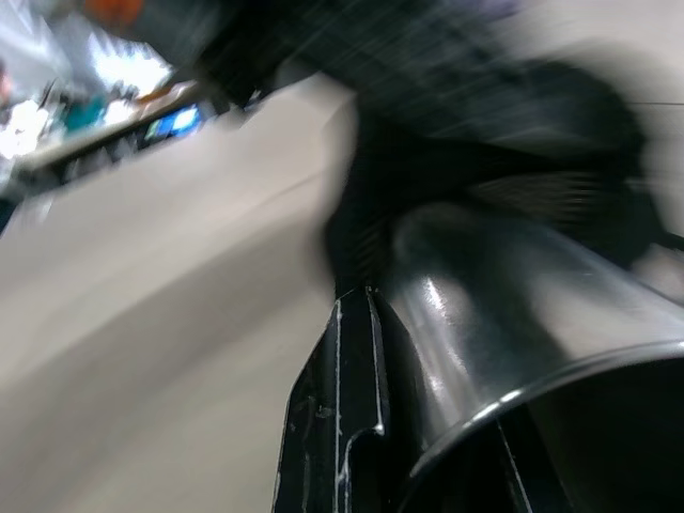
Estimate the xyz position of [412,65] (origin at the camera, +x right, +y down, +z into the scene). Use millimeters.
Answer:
(15, -38, 83)

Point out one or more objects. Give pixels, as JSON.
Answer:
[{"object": "metal cup", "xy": [503, 321]}]

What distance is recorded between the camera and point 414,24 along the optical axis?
82 millimetres

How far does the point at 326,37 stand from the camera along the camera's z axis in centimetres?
8.8

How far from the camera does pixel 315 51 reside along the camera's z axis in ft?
0.29

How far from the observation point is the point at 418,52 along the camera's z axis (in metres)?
0.08

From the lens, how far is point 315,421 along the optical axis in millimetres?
61

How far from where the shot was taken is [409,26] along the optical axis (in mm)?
82

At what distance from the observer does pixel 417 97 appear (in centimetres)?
8.7

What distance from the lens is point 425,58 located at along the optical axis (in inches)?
3.24
